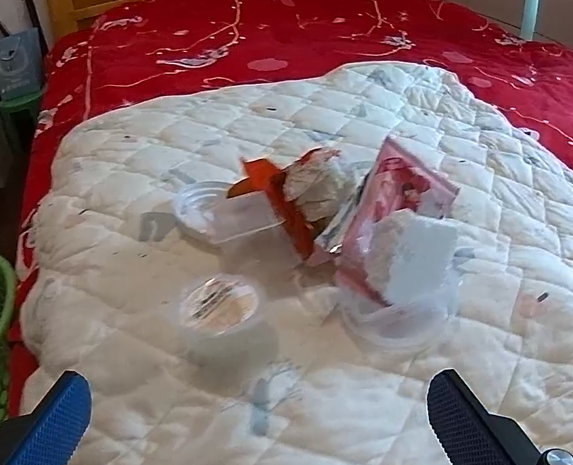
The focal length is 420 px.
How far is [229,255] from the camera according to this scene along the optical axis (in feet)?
1.202

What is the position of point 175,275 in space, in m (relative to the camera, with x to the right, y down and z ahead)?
(-0.094, 0.036, 0.343)

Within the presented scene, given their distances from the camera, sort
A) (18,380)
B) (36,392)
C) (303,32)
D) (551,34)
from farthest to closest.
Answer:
(551,34), (303,32), (18,380), (36,392)

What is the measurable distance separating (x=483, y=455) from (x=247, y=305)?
0.204 meters

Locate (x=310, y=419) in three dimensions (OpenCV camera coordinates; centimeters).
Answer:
(1.6, 11.3, 23.5)

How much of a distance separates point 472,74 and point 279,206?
0.839 metres

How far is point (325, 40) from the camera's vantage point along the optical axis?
1084mm

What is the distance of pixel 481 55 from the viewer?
108.5 cm

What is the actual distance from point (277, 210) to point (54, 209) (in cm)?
27.7

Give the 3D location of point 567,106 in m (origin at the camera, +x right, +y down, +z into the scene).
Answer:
(0.707, -0.323, 0.835)

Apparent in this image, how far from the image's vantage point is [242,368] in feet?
0.876

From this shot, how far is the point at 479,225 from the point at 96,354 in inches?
15.30

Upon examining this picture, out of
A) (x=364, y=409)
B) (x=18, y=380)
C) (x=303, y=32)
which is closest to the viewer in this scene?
(x=364, y=409)

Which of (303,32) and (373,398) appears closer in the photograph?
(373,398)

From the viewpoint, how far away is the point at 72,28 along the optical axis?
1.482m

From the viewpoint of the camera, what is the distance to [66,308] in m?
0.310

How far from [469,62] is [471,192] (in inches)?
28.81

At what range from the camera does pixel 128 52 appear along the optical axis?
96.1 centimetres

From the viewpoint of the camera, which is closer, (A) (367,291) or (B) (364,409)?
(B) (364,409)

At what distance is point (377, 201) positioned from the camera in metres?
0.311

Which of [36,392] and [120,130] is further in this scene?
[120,130]

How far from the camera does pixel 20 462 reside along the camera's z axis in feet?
0.205

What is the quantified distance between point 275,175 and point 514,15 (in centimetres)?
206.9
